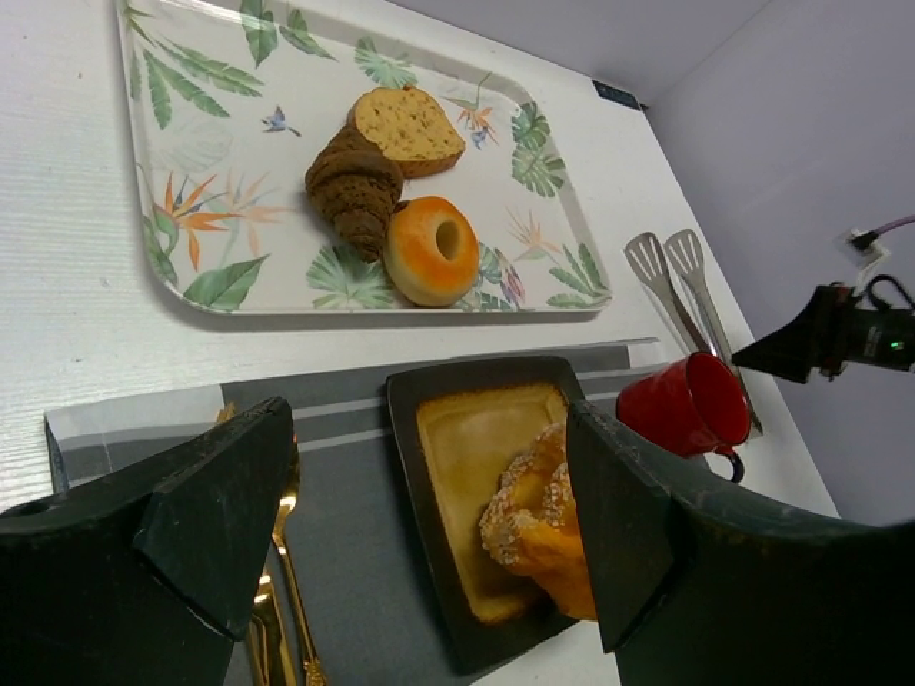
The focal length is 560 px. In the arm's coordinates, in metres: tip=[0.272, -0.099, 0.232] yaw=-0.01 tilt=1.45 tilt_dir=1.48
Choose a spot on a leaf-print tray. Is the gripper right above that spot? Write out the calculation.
Leaf-print tray: pixel (243, 86)
Where the gripper would land: (218, 549)
Gap right in the picture ≈ -0.056 m, ignoring height (the point only appears right of the landing spot because of the viewpoint)
Gap up in the picture ≈ 0.344 m
Picture right, in the arm's axes = (cos(yaw), sin(yaw)) = (cos(-0.01), sin(-0.01)) = (1.000, -0.010)
Picture up, in the arm's axes = (-sin(yaw), cos(yaw)) = (0.010, 1.000)
Move = gap right × picture right + gap up × picture up = -0.056 × (1.000, -0.010) + 0.344 × (0.010, 1.000) = (-0.053, 0.345) m
New position = tip + move = (0.272, -0.099) + (-0.053, 0.345) = (0.219, 0.246) m
Distance to move = √((-0.053)² + 0.345²) = 0.349 m
Lined up (within 0.02 m)? 0.349 ≥ 0.02, so no
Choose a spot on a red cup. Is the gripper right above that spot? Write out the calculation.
Red cup: pixel (688, 408)
Where the gripper would land: (218, 549)
Gap right in the picture ≈ 0.342 m
Gap up in the picture ≈ 0.140 m
Picture right, in the arm's axes = (cos(yaw), sin(yaw)) = (cos(-0.01), sin(-0.01)) = (1.000, -0.010)
Picture up, in the arm's axes = (-sin(yaw), cos(yaw)) = (0.010, 1.000)
Move = gap right × picture right + gap up × picture up = 0.342 × (1.000, -0.010) + 0.140 × (0.010, 1.000) = (0.343, 0.137) m
New position = tip + move = (0.272, -0.099) + (0.343, 0.137) = (0.615, 0.038) m
Distance to move = √(0.343² + 0.137²) = 0.369 m
Lined up (within 0.02 m)? 0.369 ≥ 0.02, so no
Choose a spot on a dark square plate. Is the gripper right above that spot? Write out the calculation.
Dark square plate: pixel (462, 415)
Where the gripper would land: (218, 549)
Gap right in the picture ≈ 0.153 m
Gap up in the picture ≈ 0.113 m
Picture right, in the arm's axes = (cos(yaw), sin(yaw)) = (cos(-0.01), sin(-0.01)) = (1.000, -0.010)
Picture up, in the arm's axes = (-sin(yaw), cos(yaw)) = (0.010, 1.000)
Move = gap right × picture right + gap up × picture up = 0.153 × (1.000, -0.010) + 0.113 × (0.010, 1.000) = (0.154, 0.111) m
New position = tip + move = (0.272, -0.099) + (0.154, 0.111) = (0.426, 0.012) m
Distance to move = √(0.154² + 0.111²) = 0.190 m
Lined up (within 0.02 m)? 0.190 ≥ 0.02, so no
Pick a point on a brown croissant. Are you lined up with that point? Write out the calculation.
Brown croissant: pixel (353, 186)
Where the gripper would land: (218, 549)
Gap right in the picture ≈ 0.030 m
Gap up in the picture ≈ 0.242 m
Picture right, in the arm's axes = (cos(yaw), sin(yaw)) = (cos(-0.01), sin(-0.01)) = (1.000, -0.010)
Picture up, in the arm's axes = (-sin(yaw), cos(yaw)) = (0.010, 1.000)
Move = gap right × picture right + gap up × picture up = 0.030 × (1.000, -0.010) + 0.242 × (0.010, 1.000) = (0.032, 0.242) m
New position = tip + move = (0.272, -0.099) + (0.032, 0.242) = (0.304, 0.143) m
Distance to move = √(0.032² + 0.242²) = 0.244 m
Lined up (within 0.02 m)? 0.244 ≥ 0.02, so no
